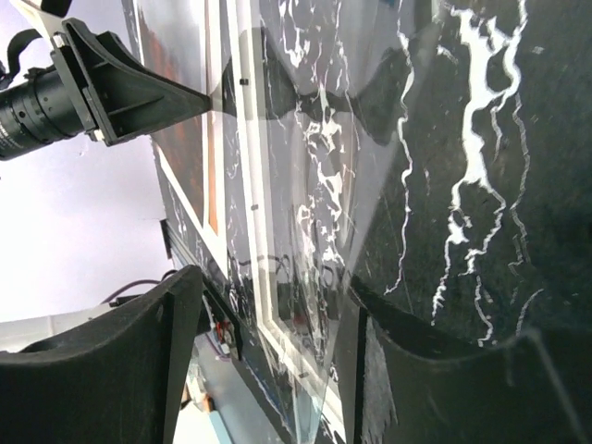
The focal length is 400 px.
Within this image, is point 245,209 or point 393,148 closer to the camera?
point 393,148

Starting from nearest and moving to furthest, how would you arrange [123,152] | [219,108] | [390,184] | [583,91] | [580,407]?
[580,407] < [583,91] < [390,184] < [219,108] < [123,152]

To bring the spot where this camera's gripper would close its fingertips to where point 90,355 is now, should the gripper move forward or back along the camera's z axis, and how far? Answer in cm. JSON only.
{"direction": "back", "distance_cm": 8.5}

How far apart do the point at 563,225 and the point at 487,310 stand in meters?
0.051

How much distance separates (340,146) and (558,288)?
5.05 inches

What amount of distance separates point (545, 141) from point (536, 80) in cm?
2.0

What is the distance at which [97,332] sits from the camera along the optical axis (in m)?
0.082

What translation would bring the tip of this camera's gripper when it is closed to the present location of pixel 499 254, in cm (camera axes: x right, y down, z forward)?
(9.1, -0.6, 0.9)

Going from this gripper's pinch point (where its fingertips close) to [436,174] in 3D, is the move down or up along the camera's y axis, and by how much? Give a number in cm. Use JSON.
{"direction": "up", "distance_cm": 4.0}

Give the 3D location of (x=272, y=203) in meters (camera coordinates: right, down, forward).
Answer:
(-0.020, -0.015, 0.332)

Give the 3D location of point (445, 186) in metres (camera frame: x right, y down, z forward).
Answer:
(0.063, -0.015, 0.172)

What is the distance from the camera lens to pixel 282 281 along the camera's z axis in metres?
0.357

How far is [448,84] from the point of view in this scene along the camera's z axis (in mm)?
158

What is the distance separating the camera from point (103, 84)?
0.320 metres

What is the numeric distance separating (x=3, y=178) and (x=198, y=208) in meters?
0.406

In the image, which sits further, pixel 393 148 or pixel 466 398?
pixel 393 148

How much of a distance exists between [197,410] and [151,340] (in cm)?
113.0

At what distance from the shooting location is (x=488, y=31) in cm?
13.8

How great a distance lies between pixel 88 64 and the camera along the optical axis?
311mm

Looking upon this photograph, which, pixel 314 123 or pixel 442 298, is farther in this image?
pixel 314 123

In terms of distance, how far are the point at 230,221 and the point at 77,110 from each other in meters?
0.187

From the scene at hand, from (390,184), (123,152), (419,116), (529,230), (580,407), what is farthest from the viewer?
(123,152)

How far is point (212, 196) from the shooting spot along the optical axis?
0.477 meters

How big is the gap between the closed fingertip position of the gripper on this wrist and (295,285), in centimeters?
18.9

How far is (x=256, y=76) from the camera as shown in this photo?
0.981 feet

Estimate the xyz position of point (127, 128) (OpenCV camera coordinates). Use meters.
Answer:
(-0.146, -0.081, 0.341)

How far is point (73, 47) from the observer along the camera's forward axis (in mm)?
304
